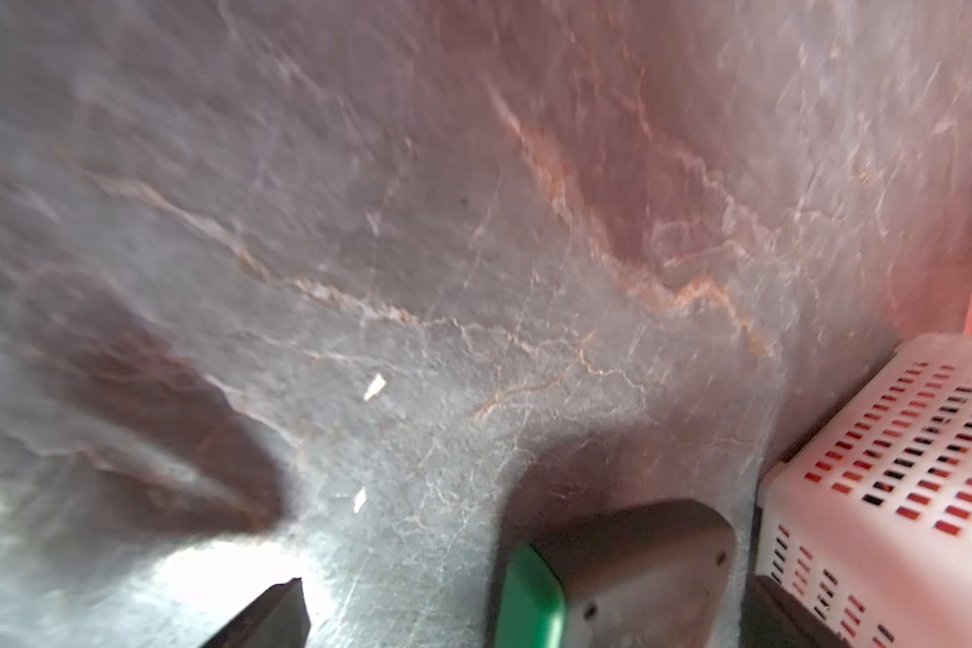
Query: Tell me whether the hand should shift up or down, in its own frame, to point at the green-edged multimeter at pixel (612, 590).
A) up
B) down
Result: B) down
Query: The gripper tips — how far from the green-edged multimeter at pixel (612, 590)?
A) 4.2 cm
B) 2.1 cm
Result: A) 4.2 cm
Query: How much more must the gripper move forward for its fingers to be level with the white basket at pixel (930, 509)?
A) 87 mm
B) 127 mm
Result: A) 87 mm
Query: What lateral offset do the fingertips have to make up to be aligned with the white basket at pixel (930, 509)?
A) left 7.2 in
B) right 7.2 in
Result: B) right 7.2 in
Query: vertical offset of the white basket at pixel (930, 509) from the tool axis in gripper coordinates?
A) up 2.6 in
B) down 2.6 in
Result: B) down 2.6 in
